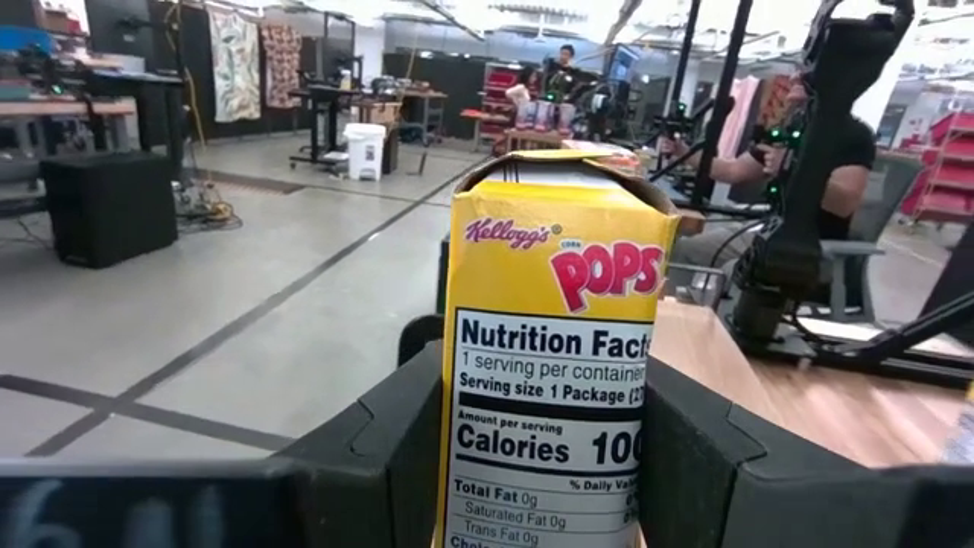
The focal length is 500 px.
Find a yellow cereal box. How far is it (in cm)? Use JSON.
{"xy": [556, 358], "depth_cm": 7.8}
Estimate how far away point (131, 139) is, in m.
3.35
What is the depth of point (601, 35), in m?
5.17
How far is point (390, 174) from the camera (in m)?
5.89
